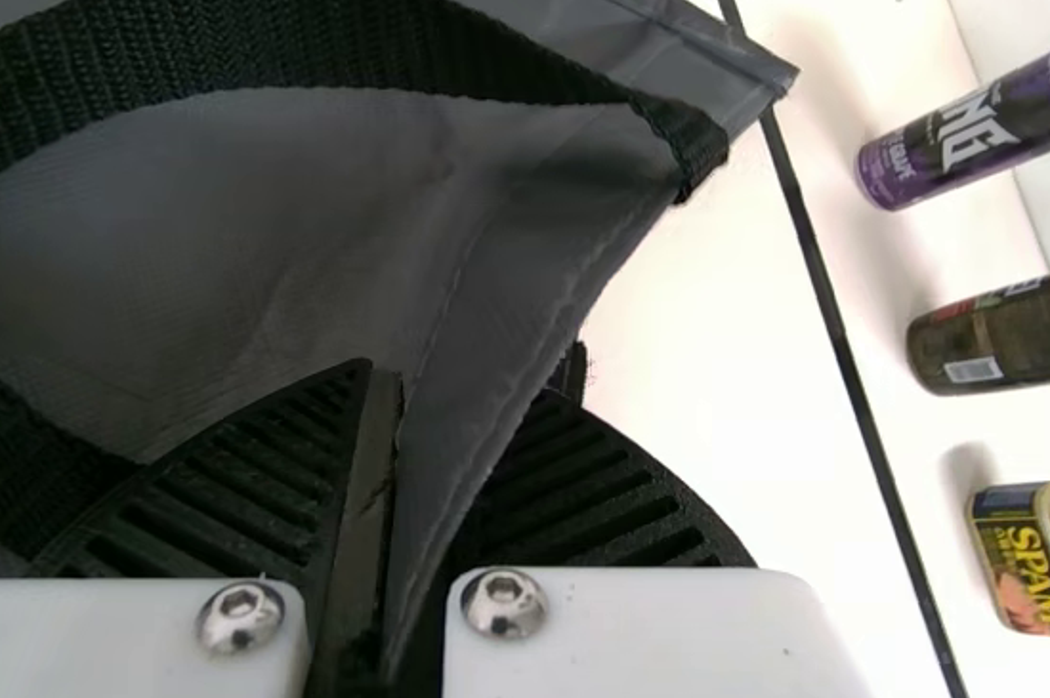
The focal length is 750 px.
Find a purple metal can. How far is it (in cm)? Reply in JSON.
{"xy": [968, 126], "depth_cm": 48.1}
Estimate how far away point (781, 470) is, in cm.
43.9
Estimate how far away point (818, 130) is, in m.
0.539
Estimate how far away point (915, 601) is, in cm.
46.1
